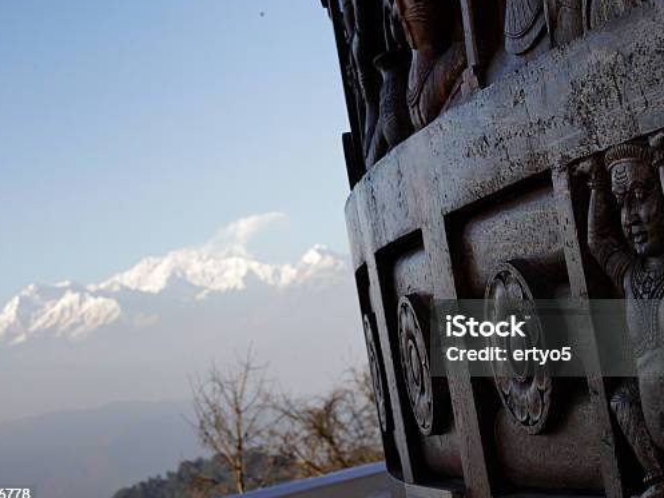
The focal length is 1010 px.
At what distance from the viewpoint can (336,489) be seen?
5809 millimetres

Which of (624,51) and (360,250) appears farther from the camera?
(360,250)

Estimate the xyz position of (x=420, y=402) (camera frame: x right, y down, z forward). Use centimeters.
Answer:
(26, 46, 299)

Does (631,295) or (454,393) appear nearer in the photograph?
(631,295)

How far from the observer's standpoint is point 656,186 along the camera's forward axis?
6.40 ft

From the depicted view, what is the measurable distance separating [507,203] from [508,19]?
1.46 ft

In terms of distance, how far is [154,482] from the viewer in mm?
12485

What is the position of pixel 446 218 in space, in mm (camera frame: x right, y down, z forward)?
(304, -81, 2665)

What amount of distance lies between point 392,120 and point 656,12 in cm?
127

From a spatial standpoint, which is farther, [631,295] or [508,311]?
[508,311]

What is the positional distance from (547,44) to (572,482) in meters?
1.02

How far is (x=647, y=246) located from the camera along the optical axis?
6.49 feet

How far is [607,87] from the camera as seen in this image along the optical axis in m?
2.06

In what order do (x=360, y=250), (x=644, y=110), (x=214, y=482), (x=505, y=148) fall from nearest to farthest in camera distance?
(x=644, y=110)
(x=505, y=148)
(x=360, y=250)
(x=214, y=482)

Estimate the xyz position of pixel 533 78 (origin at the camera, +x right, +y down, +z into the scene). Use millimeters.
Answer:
(453, -384, 2255)

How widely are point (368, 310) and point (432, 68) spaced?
48.1 inches

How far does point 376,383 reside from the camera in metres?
3.67

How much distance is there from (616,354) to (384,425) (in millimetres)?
1672

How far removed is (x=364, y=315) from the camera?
3771 millimetres

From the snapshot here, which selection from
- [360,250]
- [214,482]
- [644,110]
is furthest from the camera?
[214,482]

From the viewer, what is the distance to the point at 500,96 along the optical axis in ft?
7.78

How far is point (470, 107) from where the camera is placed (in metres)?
2.48

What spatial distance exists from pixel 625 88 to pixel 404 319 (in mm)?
1215
